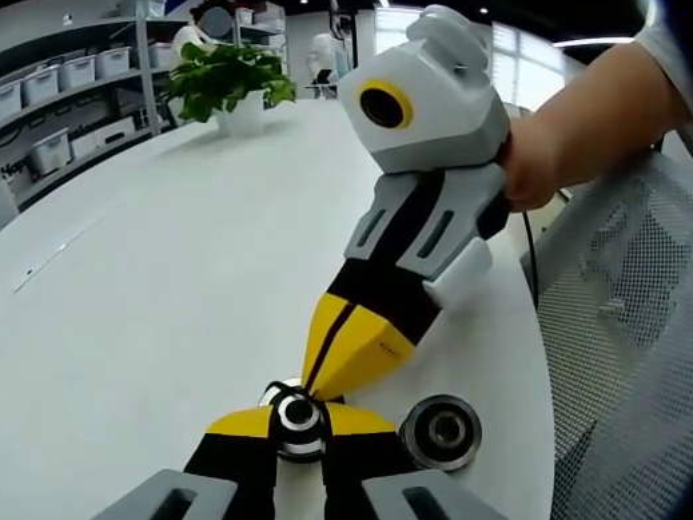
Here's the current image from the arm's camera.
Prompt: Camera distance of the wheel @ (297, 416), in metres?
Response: The wheel @ (297, 416) sits about 0.115 metres away.

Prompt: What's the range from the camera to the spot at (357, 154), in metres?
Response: Estimated at 0.494 metres.

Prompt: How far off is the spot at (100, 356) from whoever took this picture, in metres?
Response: The spot at (100, 356) sits about 0.139 metres away.

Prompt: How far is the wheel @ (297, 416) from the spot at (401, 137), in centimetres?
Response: Approximately 14.1 centimetres.

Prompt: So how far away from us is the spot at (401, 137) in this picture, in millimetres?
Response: The spot at (401, 137) sits about 127 millimetres away.

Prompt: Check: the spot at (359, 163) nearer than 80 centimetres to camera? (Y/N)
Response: Y

